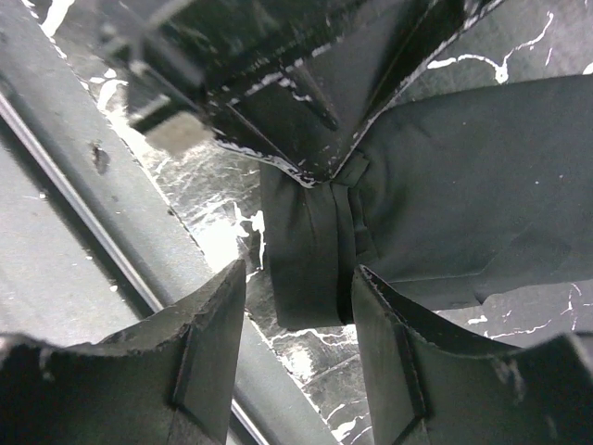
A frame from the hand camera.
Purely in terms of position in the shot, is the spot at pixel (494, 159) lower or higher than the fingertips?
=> higher
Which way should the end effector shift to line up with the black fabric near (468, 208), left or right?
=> right
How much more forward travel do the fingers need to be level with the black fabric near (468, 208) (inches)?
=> 1.0
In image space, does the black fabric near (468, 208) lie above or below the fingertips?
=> above
